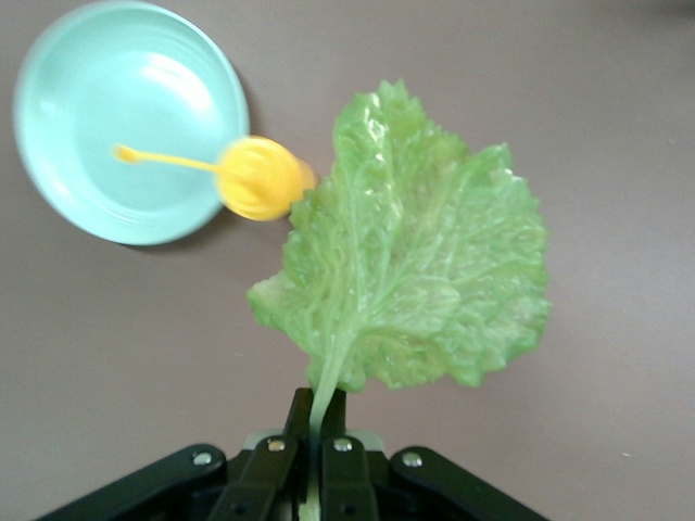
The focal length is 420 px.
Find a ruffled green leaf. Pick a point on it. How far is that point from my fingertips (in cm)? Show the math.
Where the fingertips would meet: pixel (322, 415), depth ~ 16.4 cm
Ruffled green leaf: pixel (418, 245), depth ~ 13.4 cm
Forward = object depth - fingertip depth = 13.4 - 16.4 = -3.0 cm
Right of the fingertips ~ 3.3 cm
Down from the fingertips ~ -6.5 cm
Straight-line distance = sqrt(forward**2 + right**2 + down**2) = sqrt((-3.0)**2 + 3.3**2 + (-6.5)**2) = 7.9 cm
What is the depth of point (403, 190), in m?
0.136
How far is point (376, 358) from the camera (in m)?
0.136
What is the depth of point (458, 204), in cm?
13.7
